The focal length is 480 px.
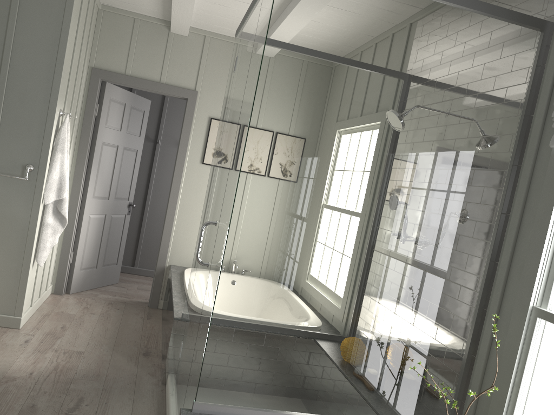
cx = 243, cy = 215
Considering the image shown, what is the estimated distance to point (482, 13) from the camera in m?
2.00

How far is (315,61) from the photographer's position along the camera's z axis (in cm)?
192

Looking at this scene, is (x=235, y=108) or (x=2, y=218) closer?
(x=235, y=108)

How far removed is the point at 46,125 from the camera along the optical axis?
3.51 m

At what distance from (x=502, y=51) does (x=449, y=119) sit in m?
0.37

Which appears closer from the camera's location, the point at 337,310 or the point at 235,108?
the point at 337,310

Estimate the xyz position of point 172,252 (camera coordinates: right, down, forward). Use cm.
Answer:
(-71, 38, 479)

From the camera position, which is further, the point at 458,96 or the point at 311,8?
the point at 458,96

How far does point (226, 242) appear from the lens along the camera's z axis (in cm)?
193

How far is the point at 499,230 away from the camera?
2.11 metres

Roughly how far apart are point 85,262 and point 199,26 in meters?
2.58

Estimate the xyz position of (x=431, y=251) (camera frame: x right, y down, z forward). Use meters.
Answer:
(0.82, 0.16, 2.09)

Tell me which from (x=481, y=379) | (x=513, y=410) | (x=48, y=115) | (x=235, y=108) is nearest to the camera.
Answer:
(x=513, y=410)

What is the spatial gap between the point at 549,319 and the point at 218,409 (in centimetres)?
134

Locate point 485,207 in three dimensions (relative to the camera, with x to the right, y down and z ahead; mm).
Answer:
(1067, -34, 2108)

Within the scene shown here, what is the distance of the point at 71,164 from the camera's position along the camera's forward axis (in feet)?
14.8

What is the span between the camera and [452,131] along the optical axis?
2.04 m

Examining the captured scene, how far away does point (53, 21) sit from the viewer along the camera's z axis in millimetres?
3449

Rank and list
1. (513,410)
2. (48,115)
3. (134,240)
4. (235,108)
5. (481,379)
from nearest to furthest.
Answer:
(513,410)
(481,379)
(235,108)
(48,115)
(134,240)

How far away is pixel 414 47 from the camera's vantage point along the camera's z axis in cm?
198

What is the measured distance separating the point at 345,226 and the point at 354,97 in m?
0.53

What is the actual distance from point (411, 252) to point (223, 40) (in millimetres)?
3318

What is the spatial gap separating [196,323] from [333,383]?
73 cm
